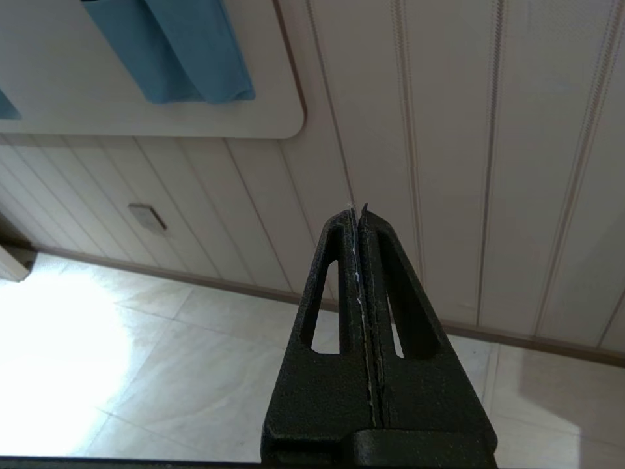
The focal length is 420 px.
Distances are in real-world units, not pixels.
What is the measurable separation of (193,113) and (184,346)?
28.75 inches

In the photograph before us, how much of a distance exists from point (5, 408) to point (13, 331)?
0.959 feet

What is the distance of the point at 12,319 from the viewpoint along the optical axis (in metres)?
1.47

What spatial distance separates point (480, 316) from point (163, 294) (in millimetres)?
958

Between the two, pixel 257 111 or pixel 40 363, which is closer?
pixel 257 111

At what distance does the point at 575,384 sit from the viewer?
887 mm

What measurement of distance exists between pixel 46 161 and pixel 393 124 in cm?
92.0

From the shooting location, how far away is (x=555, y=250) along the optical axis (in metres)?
0.66

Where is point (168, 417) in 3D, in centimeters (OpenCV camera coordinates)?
(-37.2, 47.3, 108.8)

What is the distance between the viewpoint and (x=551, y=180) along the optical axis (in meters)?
0.57

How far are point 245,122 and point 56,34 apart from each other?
35.9 cm

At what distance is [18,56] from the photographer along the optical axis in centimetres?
80.7

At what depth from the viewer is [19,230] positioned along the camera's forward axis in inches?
59.08

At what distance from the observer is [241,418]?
1.04 meters

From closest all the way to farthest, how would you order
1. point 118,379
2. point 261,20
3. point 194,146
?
1. point 261,20
2. point 194,146
3. point 118,379

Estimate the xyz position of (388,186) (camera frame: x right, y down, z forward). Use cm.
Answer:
(12.6, -7.9, 69.6)

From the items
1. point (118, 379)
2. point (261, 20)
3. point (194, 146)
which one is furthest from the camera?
point (118, 379)

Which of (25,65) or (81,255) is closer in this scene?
(25,65)

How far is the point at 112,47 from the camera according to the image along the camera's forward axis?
0.64m

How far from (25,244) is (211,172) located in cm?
114.3

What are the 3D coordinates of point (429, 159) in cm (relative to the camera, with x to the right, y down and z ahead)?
(17.4, -11.2, 62.8)

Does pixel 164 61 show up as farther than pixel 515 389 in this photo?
No

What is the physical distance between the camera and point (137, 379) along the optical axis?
3.879 ft
